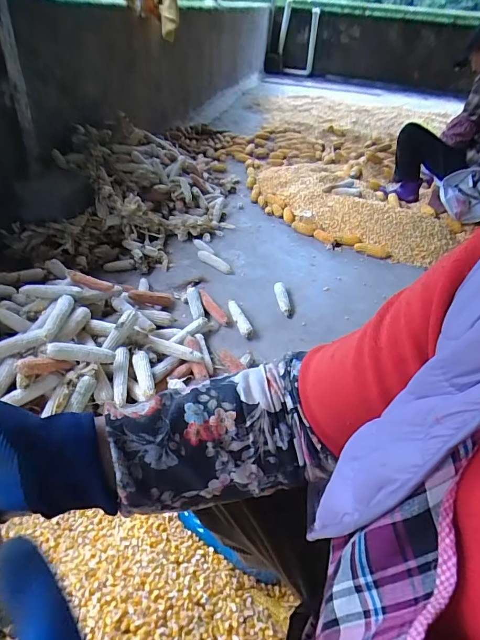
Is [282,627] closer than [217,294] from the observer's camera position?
Yes

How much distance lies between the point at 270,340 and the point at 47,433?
42.22 inches

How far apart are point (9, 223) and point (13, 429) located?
1585 mm

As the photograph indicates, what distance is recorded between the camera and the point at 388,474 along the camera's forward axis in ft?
0.639

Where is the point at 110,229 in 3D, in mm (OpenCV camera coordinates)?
(-570, -399, 1686)

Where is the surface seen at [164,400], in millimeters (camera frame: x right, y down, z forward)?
(-65, 69, 330)

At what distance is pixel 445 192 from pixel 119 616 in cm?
220.7

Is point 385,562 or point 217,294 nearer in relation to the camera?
point 385,562

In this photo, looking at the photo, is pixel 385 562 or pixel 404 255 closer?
pixel 385 562

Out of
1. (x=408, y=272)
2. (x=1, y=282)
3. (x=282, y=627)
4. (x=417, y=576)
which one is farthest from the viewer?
(x=408, y=272)

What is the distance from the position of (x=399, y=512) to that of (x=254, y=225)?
6.505ft

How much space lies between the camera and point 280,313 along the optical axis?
1.432 meters

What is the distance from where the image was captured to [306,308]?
4.863ft

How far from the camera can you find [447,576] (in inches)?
6.57

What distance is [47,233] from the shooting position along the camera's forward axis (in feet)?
5.190

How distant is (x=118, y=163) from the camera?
1961mm

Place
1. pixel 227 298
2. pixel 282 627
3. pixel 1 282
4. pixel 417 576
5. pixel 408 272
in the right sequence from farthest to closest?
pixel 408 272 > pixel 227 298 > pixel 1 282 > pixel 282 627 > pixel 417 576

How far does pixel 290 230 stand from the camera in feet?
6.688

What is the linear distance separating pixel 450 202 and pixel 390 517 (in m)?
2.232

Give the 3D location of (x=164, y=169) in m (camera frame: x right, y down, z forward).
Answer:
(-0.423, -0.844, 2.157)

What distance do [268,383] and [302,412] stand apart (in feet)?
0.136

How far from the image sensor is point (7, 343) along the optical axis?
0.919 meters

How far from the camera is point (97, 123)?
1993 mm
